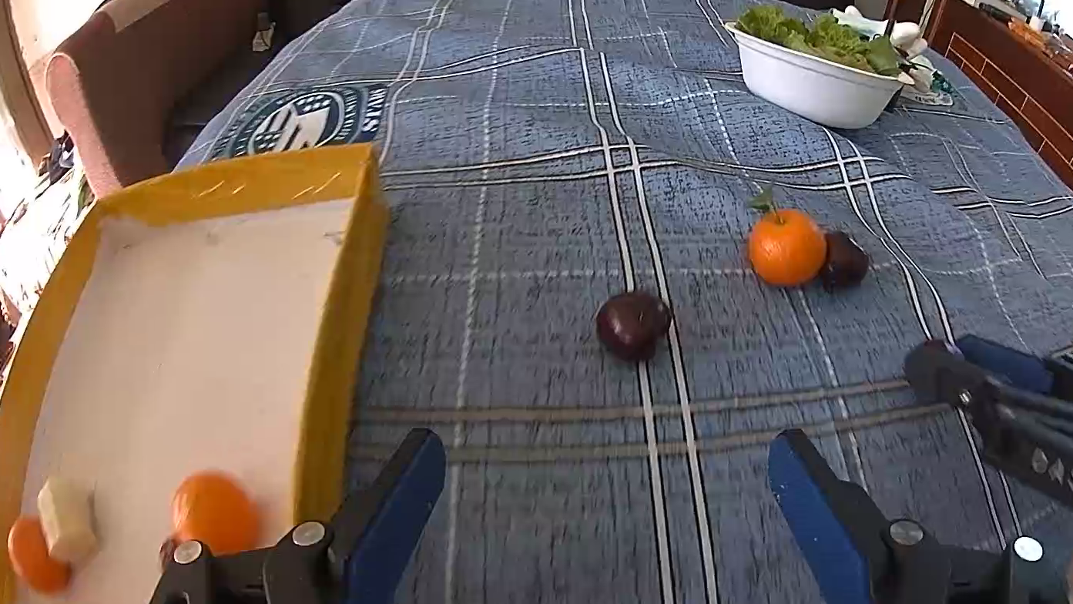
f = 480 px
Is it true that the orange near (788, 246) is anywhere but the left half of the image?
yes
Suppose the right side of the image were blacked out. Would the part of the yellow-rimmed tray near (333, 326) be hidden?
no
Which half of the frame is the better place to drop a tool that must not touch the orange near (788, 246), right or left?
left
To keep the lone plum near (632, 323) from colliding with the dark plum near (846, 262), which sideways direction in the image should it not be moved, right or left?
right
